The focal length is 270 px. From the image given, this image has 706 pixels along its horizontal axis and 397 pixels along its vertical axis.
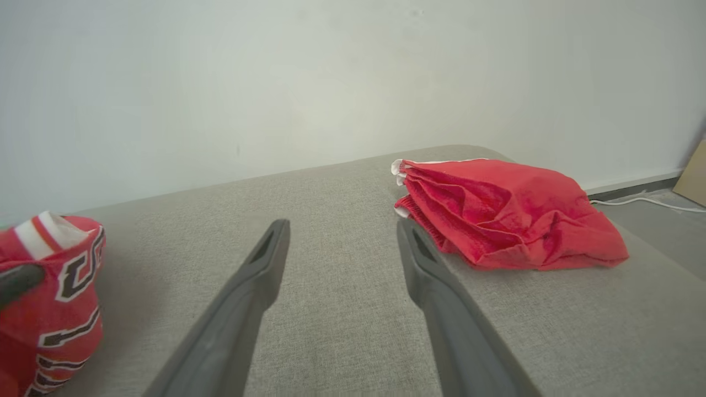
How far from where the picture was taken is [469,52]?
504 millimetres

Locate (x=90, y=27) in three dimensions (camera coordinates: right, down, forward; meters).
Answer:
(-0.408, -0.268, 0.401)

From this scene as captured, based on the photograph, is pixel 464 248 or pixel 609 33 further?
pixel 609 33

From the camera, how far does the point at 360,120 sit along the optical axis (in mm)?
537

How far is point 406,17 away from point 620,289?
0.477 metres

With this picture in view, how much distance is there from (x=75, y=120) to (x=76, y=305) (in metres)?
0.507

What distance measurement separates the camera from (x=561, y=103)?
579mm

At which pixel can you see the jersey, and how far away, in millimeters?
(55, 286), 129 millimeters

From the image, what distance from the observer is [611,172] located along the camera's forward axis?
0.701 meters

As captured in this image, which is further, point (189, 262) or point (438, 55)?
point (438, 55)

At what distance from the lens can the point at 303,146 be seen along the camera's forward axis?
547 mm

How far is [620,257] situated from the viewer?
0.205 meters

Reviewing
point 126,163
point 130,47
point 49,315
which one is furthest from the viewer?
point 126,163

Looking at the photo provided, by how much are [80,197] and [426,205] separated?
0.676 m

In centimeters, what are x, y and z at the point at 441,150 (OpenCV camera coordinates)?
(15.0, -7.9, 44.6)

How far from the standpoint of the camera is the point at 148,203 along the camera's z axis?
0.371m

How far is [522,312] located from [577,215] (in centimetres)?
10.3

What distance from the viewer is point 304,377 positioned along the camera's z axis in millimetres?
162
